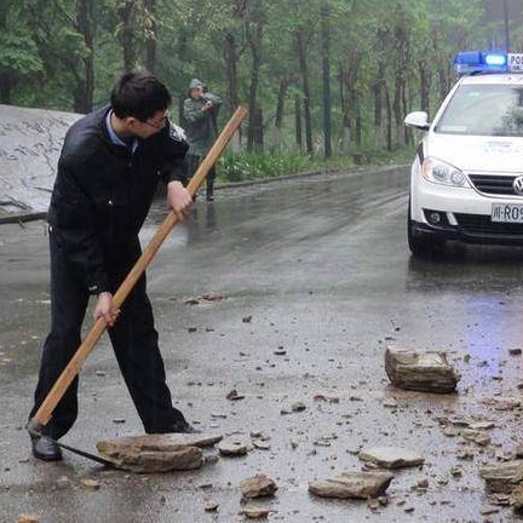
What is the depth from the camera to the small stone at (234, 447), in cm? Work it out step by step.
Edges: (217, 447), (251, 444)
Physical size across the view ≈ 14.5 cm
Size in the image = √((251 - 217)² + (447 - 444)²) = 34 px
Focal length ≈ 1320 px
Depth = focal length × physical size / size in the image = 1320 × 14.5 / 34 = 562.9 cm
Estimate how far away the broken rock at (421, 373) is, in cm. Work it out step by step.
Edges: (384, 369), (458, 375)
Physical size across the view ≈ 38.1 cm
Size in the image = √((458 - 384)² + (375 - 369)²) = 74 px
Depth = focal length × physical size / size in the image = 1320 × 38.1 / 74 = 679.6 cm
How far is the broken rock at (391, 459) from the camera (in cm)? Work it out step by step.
Edges: (358, 454), (424, 461)
Physical size across the view ≈ 26.8 cm
Size in the image = √((424 - 358)² + (461 - 454)²) = 66 px
Depth = focal length × physical size / size in the image = 1320 × 26.8 / 66 = 536.0 cm
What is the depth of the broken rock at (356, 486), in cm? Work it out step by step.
Edges: (308, 487), (390, 483)
Physical size across the view ≈ 30.9 cm
Size in the image = √((390 - 308)² + (487 - 483)²) = 82 px
Depth = focal length × physical size / size in the image = 1320 × 30.9 / 82 = 497.4 cm
